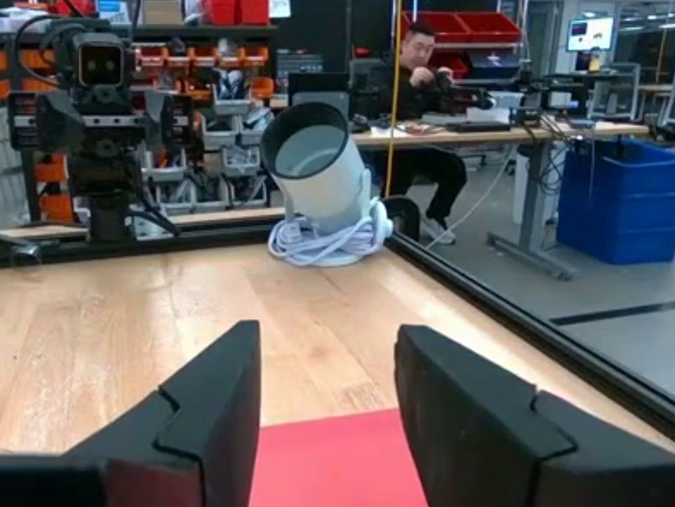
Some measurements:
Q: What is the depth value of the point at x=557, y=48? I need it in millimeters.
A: Around 5411 mm
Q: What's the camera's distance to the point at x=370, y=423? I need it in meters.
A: Around 0.399 m
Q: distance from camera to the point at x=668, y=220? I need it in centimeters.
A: Around 313.8 cm
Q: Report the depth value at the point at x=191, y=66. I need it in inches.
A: Around 83.7 in
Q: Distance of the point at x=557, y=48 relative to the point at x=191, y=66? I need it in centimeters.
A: Around 435.6 cm
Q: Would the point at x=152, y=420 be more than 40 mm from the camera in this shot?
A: Yep
